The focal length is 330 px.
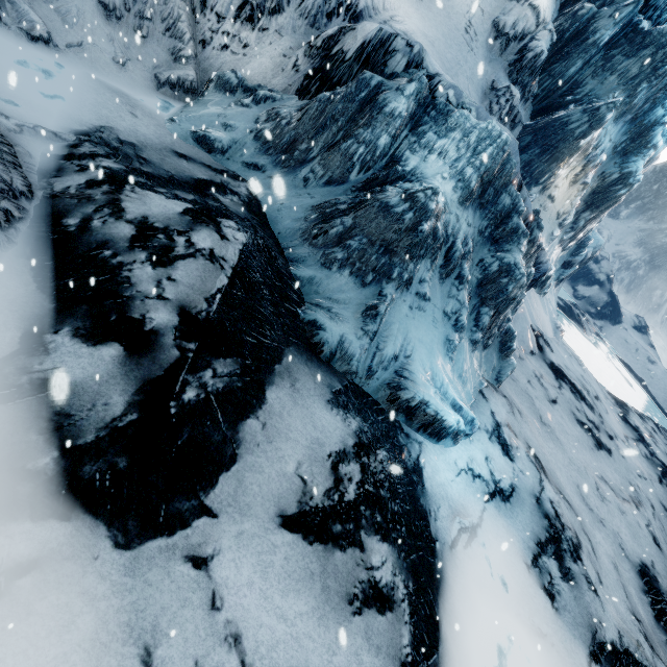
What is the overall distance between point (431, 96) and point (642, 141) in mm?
20551

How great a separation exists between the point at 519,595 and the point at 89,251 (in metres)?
10.4

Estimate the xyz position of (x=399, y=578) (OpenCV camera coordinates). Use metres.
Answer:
(0.99, 3.69, 5.01)

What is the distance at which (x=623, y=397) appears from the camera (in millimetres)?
29328

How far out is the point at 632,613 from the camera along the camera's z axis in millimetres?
8984

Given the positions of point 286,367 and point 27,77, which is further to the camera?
point 27,77

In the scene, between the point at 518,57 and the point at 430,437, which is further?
the point at 518,57

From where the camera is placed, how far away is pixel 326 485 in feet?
16.4

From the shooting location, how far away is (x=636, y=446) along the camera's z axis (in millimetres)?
18547

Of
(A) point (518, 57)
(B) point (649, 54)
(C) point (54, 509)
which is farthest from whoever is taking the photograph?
(B) point (649, 54)

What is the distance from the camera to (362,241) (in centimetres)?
814

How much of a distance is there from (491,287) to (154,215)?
30.6ft

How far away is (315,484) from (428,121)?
32.9ft

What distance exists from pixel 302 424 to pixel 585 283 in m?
56.5

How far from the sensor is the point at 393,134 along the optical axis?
9305 millimetres

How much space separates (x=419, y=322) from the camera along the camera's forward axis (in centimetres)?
895

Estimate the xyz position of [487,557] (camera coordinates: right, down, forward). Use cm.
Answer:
(331, 481, 717)

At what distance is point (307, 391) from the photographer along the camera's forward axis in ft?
19.5

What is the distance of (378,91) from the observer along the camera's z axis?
916 cm

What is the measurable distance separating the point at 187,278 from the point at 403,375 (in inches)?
198

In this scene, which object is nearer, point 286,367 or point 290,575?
point 290,575

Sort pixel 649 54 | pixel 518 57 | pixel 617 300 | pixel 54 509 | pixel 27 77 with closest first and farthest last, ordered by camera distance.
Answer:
pixel 54 509, pixel 27 77, pixel 518 57, pixel 649 54, pixel 617 300

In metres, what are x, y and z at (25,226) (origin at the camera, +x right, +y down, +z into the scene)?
(-4.69, -1.63, 5.07)
